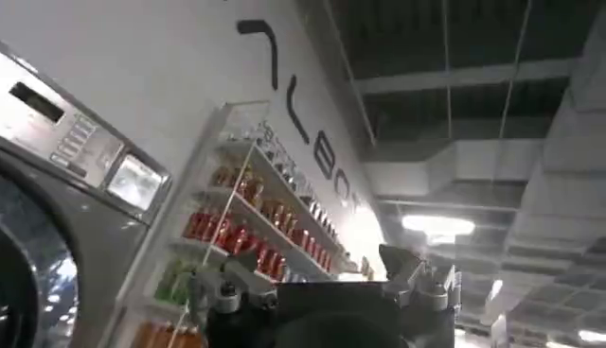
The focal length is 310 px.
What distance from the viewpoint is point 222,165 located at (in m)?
2.07

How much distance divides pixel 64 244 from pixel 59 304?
4.24 inches

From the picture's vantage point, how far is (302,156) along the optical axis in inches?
140.45

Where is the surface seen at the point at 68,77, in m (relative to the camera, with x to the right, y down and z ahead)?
(-1.035, -0.449, 1.348)

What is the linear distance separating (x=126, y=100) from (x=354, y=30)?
3.54 m

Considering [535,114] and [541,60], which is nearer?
[541,60]

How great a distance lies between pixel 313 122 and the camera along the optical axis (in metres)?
3.83

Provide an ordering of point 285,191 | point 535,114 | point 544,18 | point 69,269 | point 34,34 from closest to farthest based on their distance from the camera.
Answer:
point 69,269 < point 34,34 < point 285,191 < point 544,18 < point 535,114

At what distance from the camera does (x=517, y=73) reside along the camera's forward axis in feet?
11.09

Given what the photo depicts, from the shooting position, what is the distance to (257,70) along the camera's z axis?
2.69 meters

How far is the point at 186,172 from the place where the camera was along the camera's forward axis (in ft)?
6.48

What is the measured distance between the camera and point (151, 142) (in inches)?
68.76

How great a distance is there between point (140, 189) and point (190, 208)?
4.134ft

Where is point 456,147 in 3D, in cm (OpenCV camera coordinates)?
(235.2, -50.5, 489.1)

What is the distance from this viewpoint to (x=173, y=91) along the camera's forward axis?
6.188ft

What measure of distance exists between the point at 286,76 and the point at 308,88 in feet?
1.77

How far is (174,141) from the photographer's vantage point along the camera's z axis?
189.6 centimetres

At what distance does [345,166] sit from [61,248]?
455.8 cm

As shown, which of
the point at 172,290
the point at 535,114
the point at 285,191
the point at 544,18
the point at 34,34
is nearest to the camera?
the point at 34,34

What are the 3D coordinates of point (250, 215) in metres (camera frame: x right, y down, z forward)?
(-0.363, 0.225, 2.029)

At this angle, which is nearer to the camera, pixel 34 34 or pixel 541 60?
pixel 34 34

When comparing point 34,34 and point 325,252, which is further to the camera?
point 325,252

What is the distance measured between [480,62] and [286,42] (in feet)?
7.13
